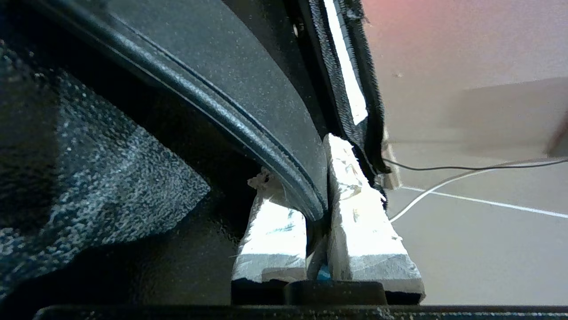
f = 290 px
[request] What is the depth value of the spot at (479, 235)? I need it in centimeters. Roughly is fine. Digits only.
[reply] 61
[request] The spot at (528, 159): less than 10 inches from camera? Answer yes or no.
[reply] No
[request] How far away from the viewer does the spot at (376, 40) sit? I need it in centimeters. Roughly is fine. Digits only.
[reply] 39
